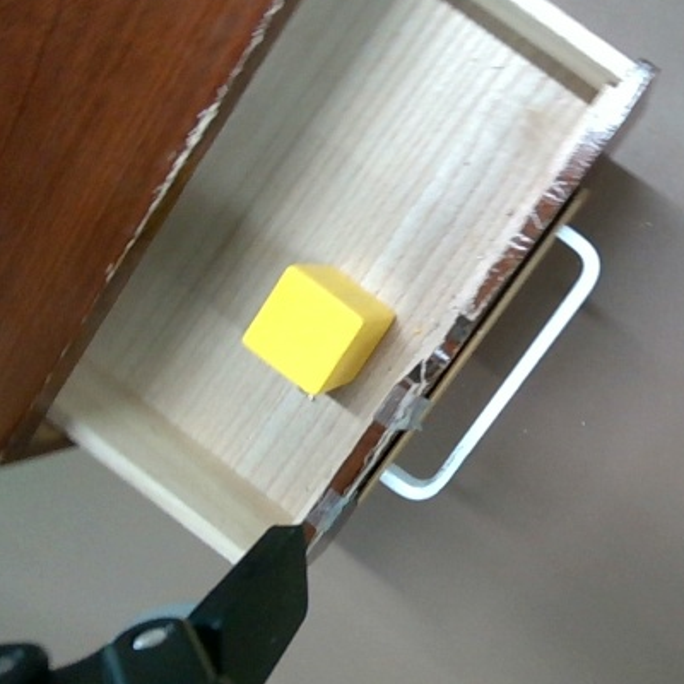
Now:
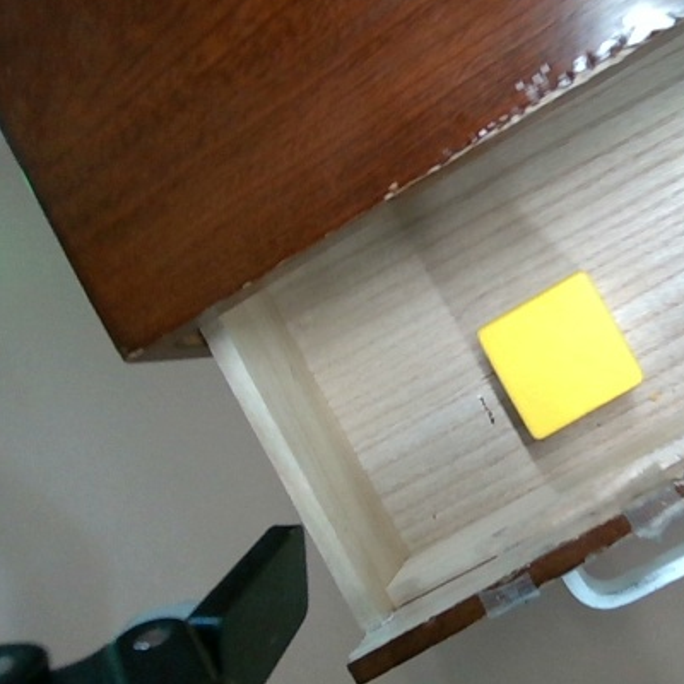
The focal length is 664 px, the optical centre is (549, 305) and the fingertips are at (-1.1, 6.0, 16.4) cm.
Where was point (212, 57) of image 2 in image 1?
out of view
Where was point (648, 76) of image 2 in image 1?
[307, 101]
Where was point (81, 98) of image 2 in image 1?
out of view
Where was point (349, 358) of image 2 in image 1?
[197, 402]
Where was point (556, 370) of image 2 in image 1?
[304, 343]
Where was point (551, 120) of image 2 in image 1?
[255, 166]
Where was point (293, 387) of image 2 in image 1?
[156, 442]
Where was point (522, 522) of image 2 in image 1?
[342, 460]
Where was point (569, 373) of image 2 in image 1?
[314, 340]
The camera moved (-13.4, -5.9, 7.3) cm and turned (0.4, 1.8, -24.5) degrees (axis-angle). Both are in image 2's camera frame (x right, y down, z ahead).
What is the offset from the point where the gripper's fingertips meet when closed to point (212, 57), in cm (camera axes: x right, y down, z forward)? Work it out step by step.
In image 1: out of view, so can't triangulate
Depth by eye: about 22.9 cm
Right of the camera: about -11.8 cm
Down from the camera: about -8.7 cm
Offset = (right, down, depth) - fingertips = (-11.8, -8.7, 22.9) - (-1.1, 6.0, 16.4) = (-10.7, -14.7, 6.5) cm
If I closed now, would that point be between the fingertips? no
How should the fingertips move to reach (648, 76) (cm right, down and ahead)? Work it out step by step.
In image 1: (307, 101)
Lens distortion: small
Without the rotation = (307, 101) rotated by (-0.4, -1.8, 24.5) degrees = (391, 17)
Shift in x = 391 - 648 = -257 px
Pixels from centre = 391 - 549 = -158 px
Depth = (focal length * move right - pixels from centre * move ahead) / shift = (664 * (-13.4) - (-158) * 7.3) / (-257) = (-8897.6 - (-1153.4)) / (-257) = -7744.2 / (-257) = 30.1 cm
Right of the camera = (x - centre x) * depth / focal length = (648 - 549) * 30.1 / 664 = 4.5 cm
Down from the camera = (y - centre y) * depth / focal length = (76 - 305) * 30.1 / 664 = -10.4 cm
Offset = (right, down, depth) - fingertips = (4.5, -10.4, 30.1) - (-1.1, 6.0, 16.4) = (5.6, -16.4, 13.7) cm
If I closed now, would that point be between the fingertips? no
